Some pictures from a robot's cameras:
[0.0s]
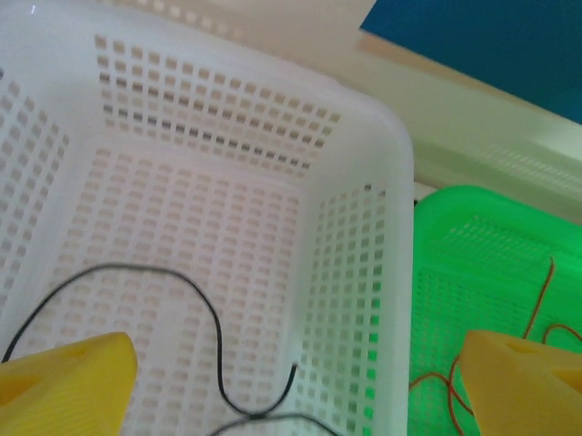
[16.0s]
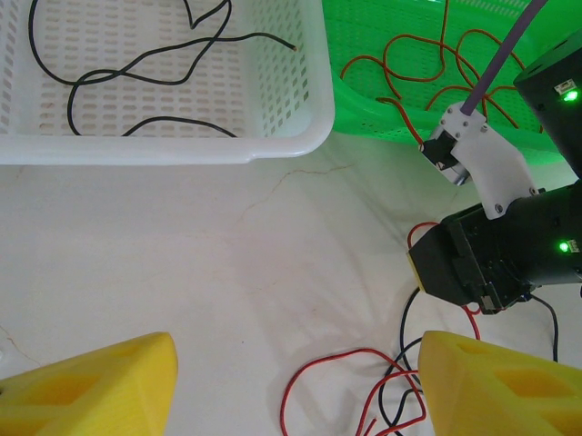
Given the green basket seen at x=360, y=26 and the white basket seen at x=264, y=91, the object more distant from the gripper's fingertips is the green basket.
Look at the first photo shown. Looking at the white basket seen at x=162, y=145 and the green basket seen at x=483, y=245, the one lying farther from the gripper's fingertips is the green basket.
